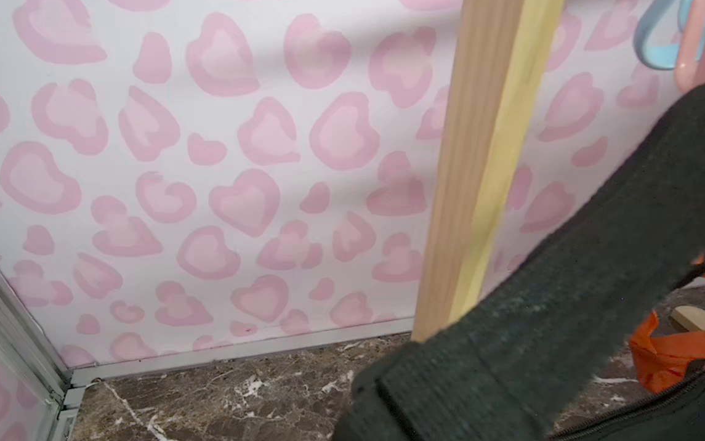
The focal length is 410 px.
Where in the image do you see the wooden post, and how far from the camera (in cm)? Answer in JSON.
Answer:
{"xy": [488, 132], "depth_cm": 13.4}

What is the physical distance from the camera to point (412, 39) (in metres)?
0.39

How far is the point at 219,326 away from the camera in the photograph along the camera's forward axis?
0.52 metres

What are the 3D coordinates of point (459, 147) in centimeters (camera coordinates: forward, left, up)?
(14.8, -3.4, 2.2)

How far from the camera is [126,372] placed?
488mm

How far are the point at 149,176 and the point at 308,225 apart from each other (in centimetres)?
17.2

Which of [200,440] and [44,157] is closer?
[44,157]

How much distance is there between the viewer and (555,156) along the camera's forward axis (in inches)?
19.32

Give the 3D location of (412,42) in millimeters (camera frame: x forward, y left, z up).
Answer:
(394, -49, 143)

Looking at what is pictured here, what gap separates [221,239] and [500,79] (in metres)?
0.38

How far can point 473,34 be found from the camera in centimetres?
13.0

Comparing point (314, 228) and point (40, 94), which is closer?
point (40, 94)

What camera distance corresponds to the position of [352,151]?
0.43 metres

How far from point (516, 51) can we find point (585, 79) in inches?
15.21

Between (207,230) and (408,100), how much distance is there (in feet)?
0.79

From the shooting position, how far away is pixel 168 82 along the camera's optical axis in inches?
14.12

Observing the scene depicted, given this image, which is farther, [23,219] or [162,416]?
[162,416]

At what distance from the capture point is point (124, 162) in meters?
0.38

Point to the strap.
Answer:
(617, 242)
